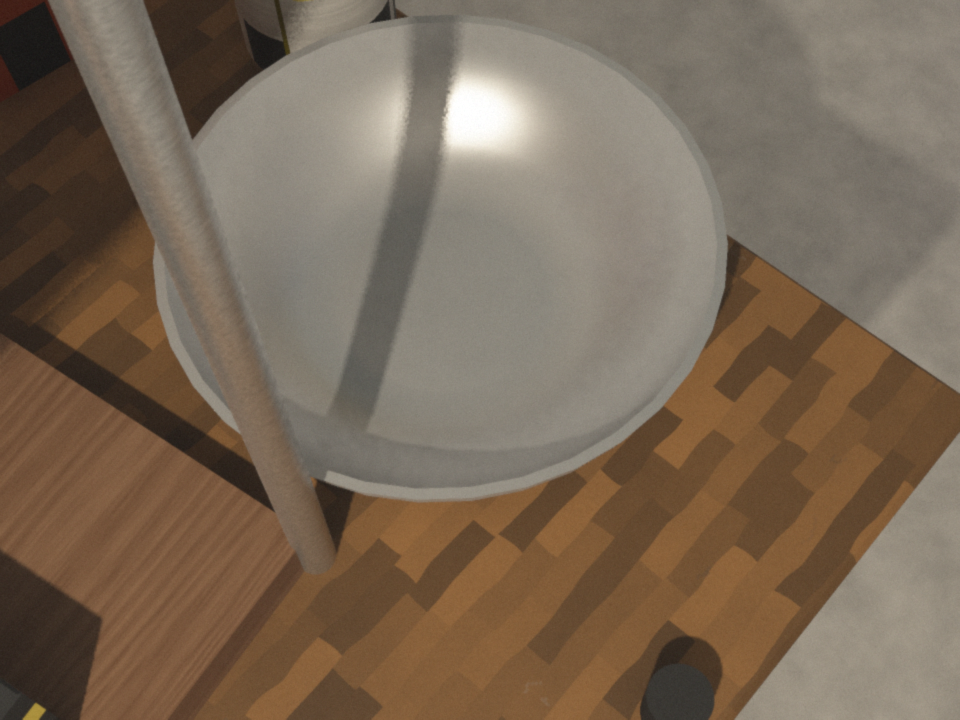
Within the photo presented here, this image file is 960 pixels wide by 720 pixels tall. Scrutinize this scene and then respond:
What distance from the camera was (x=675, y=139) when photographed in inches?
14.79

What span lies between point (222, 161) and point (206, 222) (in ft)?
0.612

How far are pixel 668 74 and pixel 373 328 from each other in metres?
1.148

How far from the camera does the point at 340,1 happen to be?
39.7 cm

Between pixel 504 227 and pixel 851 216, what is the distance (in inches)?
41.21

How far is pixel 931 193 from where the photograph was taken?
137.9 centimetres

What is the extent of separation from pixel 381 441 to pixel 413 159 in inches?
3.95

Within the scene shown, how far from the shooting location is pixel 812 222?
4.475ft

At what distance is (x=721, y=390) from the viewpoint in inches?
14.94

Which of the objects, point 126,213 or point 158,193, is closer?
point 158,193

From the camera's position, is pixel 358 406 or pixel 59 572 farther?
pixel 358 406

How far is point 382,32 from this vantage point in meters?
0.394

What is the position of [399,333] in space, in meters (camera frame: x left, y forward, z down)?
(0.024, 0.386, -0.008)

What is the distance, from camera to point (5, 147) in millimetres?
425

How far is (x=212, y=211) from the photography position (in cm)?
20.5

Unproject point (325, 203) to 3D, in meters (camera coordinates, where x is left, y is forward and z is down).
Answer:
(0.049, 0.403, -0.050)

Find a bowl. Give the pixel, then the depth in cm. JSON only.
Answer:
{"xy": [459, 253], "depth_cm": 39.8}

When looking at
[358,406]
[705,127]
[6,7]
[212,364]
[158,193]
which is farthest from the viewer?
[705,127]
